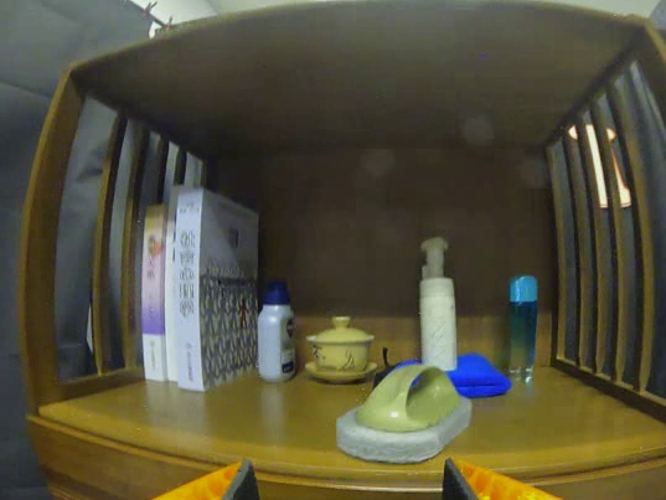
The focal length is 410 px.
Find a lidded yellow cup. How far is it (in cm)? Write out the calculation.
Pixel: (339, 350)
Edges: (309, 349), (372, 349)
Apparent size = 372 − 309 = 63 px
Real size ≈ 7.4 cm
Distance from the camera = focal length × real size ÷ apparent size = 410 × 7.4 ÷ 63 = 48.2 cm
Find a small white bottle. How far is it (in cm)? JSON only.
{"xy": [275, 334], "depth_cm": 46.6}
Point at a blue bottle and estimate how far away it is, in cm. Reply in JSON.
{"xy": [522, 325], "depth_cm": 45.8}
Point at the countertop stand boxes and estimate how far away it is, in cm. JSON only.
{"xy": [206, 290], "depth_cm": 42.6}
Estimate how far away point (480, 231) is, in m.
0.56
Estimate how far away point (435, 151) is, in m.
0.57
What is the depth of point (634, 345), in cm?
32.4
